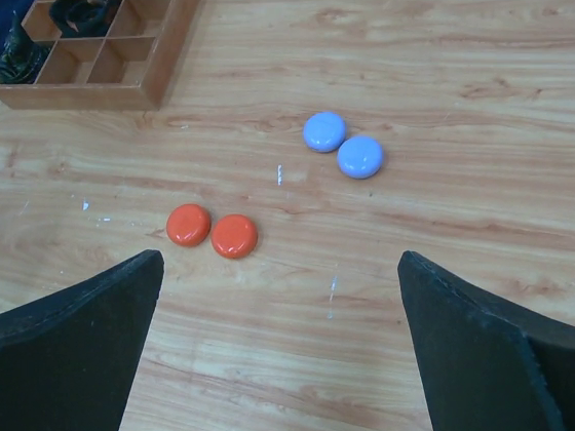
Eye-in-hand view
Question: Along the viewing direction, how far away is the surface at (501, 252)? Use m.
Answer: 0.375

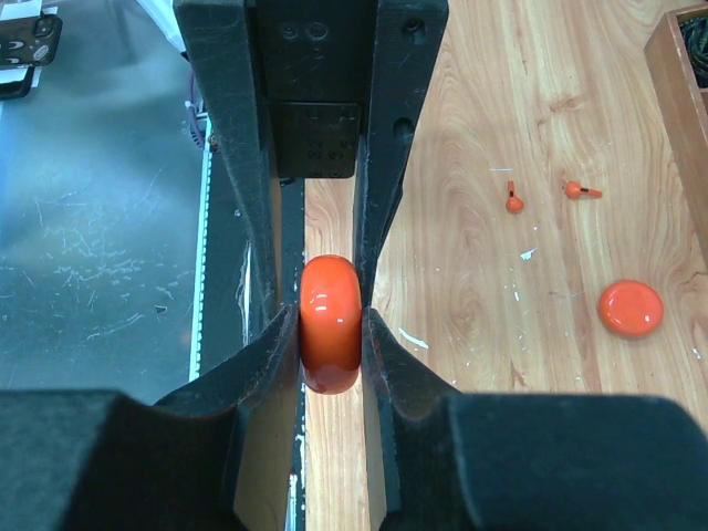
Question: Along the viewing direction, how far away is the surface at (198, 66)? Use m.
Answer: 0.135

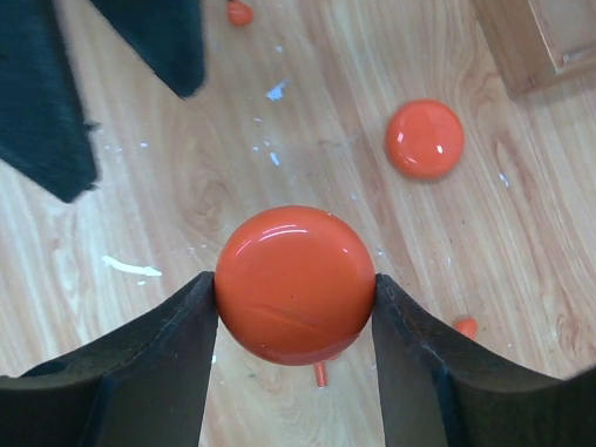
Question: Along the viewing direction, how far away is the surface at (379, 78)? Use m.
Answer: 0.293

